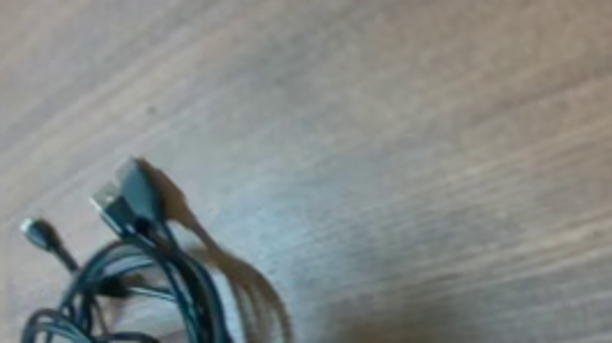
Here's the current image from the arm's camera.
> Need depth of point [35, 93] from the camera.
42.9 cm from the camera.
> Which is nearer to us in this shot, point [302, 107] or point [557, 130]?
It looks like point [557, 130] is nearer.
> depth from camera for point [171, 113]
Close to 34.1 cm.
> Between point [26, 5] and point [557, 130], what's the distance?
The distance is about 35.2 cm.
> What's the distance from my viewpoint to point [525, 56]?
About 22.8 cm from the camera.
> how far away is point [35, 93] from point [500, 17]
That's roughly 28.3 cm.
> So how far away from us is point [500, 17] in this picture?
Somewhere near 23.8 cm.
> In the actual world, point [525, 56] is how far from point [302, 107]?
Around 9.1 cm.
